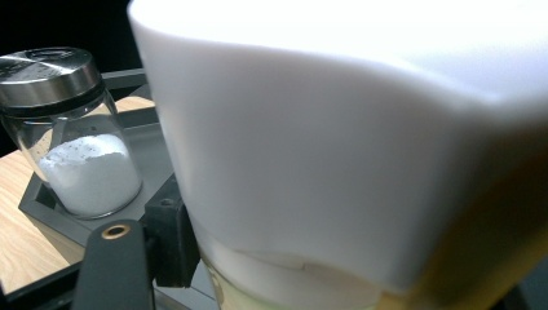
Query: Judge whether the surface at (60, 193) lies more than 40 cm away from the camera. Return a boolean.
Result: False
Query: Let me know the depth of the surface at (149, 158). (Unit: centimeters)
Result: It's about 28.6 cm away.
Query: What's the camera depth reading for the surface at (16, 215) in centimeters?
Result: It's about 33.0 cm away.
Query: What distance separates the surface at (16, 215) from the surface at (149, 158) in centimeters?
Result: I get 19.6 cm.
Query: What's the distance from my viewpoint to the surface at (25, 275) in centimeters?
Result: Maybe 27.3 cm.
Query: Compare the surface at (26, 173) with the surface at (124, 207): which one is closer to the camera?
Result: Looks like the surface at (124, 207).
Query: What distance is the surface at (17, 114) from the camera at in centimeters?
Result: Estimated at 16.3 cm.
